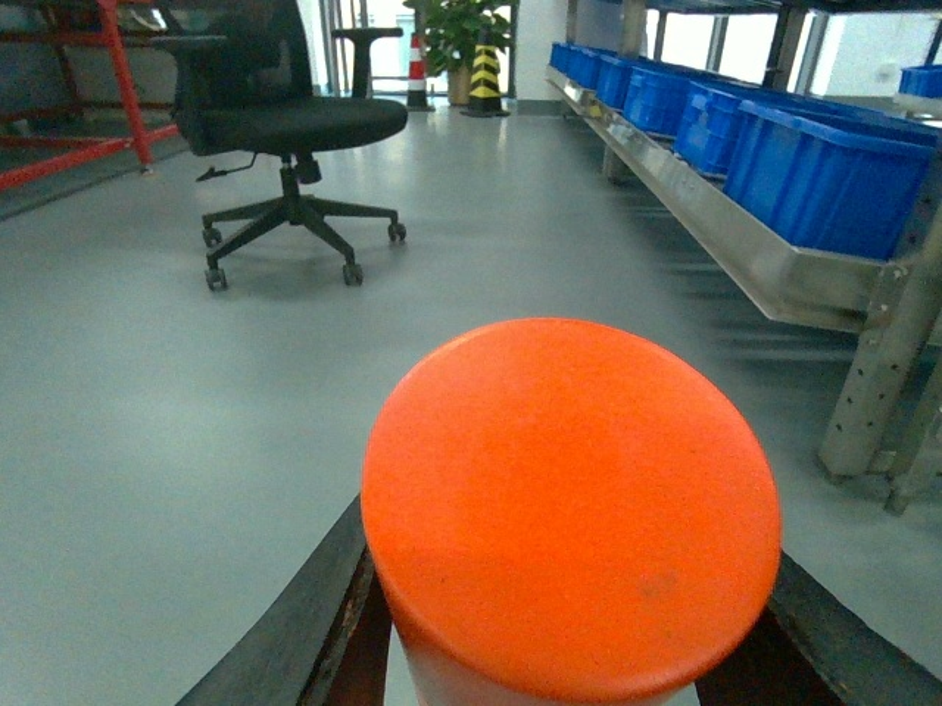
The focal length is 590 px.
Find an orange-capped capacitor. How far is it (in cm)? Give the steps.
Pixel: (571, 508)
Edge pixels: (362, 511), (780, 511)
Size in pixels = 780 - 362 = 418 px
Real size ~ 4.5 cm
Depth = focal length * real size / size in pixels = 590 * 4.5 / 418 = 6.4 cm
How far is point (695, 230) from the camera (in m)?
1.14
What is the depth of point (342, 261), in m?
1.76
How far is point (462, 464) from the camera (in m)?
0.06
